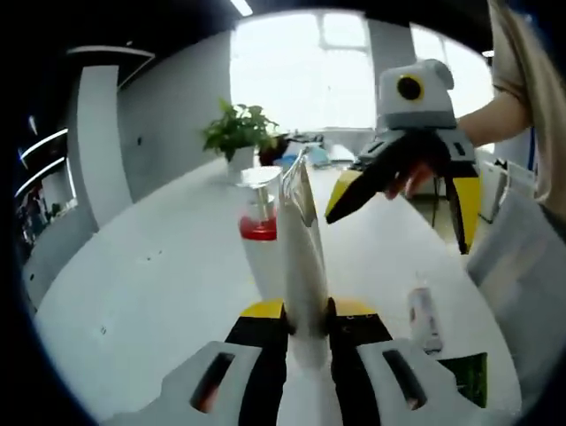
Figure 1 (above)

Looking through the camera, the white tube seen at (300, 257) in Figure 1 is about 0.082 m away.
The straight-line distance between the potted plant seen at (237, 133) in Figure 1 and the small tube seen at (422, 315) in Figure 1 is 0.842 m.
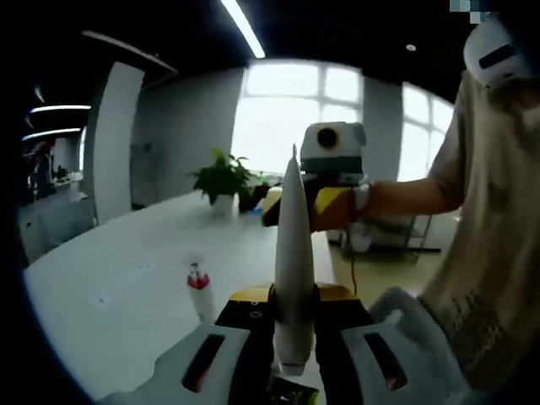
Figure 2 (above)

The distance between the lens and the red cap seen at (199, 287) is 0.266 m.
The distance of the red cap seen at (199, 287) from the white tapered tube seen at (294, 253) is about 0.262 m.
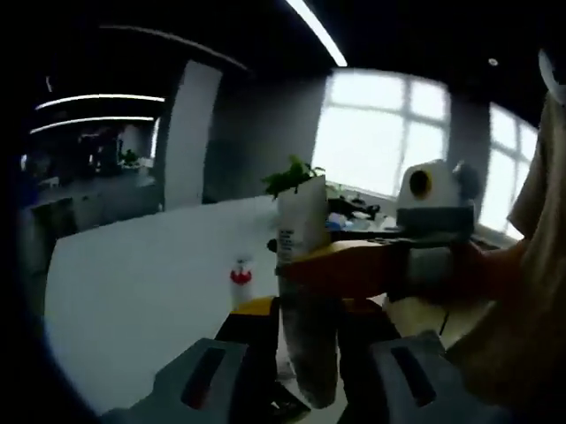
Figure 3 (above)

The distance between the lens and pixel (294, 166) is 1.086 m.
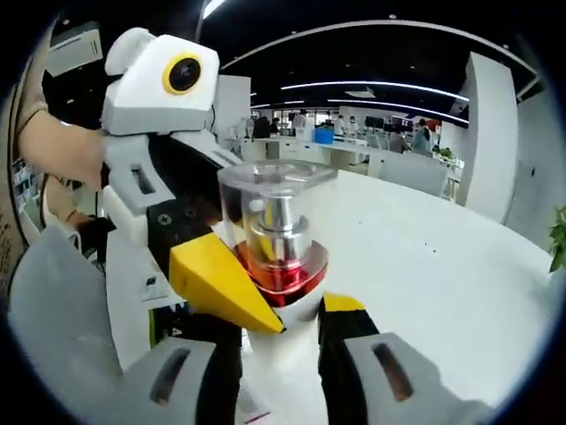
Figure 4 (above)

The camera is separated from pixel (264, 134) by 3.504 m.
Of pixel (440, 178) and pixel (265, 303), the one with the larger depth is pixel (440, 178).
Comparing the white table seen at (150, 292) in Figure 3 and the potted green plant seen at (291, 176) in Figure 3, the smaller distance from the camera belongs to the white table.
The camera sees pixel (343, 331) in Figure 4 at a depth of 0.064 m.
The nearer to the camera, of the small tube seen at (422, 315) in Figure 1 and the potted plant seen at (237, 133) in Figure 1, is the small tube.
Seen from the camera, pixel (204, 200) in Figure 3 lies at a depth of 3.385 m.
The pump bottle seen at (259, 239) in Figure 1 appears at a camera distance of 0.142 m.
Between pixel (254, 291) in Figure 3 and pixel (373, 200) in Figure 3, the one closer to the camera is pixel (254, 291) in Figure 3.
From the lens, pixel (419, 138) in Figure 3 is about 1.792 m away.
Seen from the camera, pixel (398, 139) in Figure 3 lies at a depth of 1.928 m.
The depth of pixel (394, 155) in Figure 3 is 1.996 m.
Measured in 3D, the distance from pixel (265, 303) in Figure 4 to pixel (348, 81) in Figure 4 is 5.258 m.
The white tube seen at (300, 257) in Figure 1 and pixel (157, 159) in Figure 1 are 3.041 m apart.
